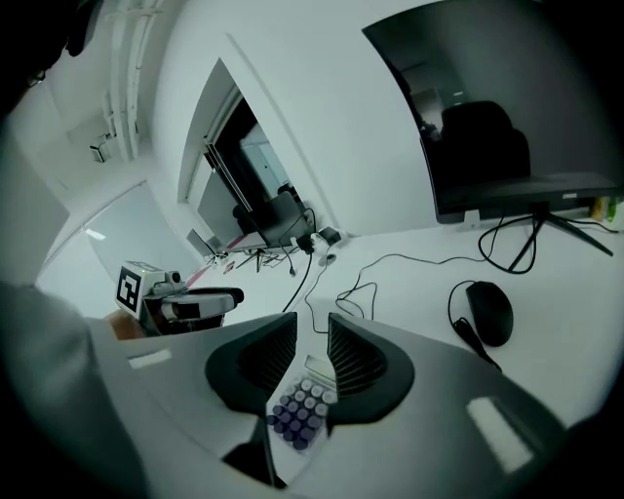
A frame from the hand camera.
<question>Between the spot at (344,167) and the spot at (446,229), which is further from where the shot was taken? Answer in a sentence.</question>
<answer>Of the spot at (446,229) and the spot at (344,167), the one with the larger depth is the spot at (344,167).</answer>
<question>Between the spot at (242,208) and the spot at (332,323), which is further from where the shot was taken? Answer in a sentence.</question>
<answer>Of the spot at (332,323) and the spot at (242,208), the one with the larger depth is the spot at (242,208).</answer>
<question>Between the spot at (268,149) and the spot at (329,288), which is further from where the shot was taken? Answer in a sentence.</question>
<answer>Of the spot at (329,288) and the spot at (268,149), the one with the larger depth is the spot at (268,149).</answer>
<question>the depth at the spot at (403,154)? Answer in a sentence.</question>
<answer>The camera sees the spot at (403,154) at a depth of 35.0 centimeters.</answer>
